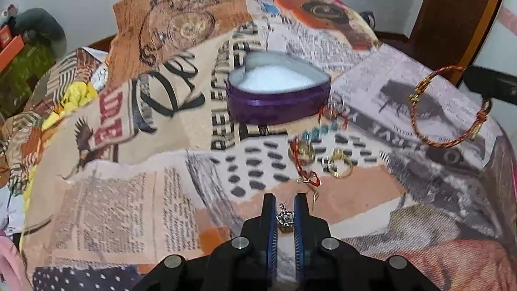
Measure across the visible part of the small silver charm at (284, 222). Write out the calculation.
Actual size ~ 1.7 cm
Endpoints: (284, 233), (286, 206)
Size in pixels = sqrt((286 - 284)**2 + (233 - 206)**2) = 27 px
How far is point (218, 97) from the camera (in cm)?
23.5
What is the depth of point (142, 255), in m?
0.110
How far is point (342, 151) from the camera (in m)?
0.177
